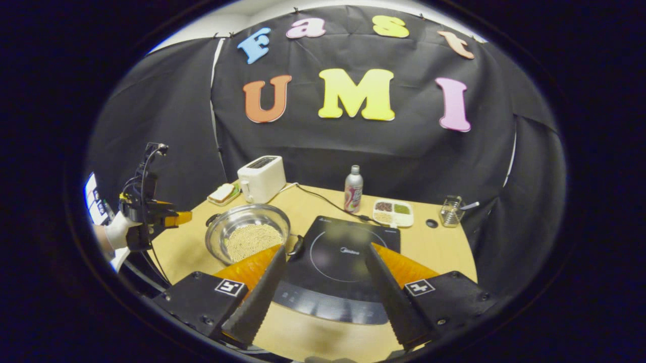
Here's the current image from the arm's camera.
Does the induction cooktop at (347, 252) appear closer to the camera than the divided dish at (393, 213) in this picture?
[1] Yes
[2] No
1
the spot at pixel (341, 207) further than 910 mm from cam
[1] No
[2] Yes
1
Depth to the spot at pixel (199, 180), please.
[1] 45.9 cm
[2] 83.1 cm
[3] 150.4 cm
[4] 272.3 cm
2
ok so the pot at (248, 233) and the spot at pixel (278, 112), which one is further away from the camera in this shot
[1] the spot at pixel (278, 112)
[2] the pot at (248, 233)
1
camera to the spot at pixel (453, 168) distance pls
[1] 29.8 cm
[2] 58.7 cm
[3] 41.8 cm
2
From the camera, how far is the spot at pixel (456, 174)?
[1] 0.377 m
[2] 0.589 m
2
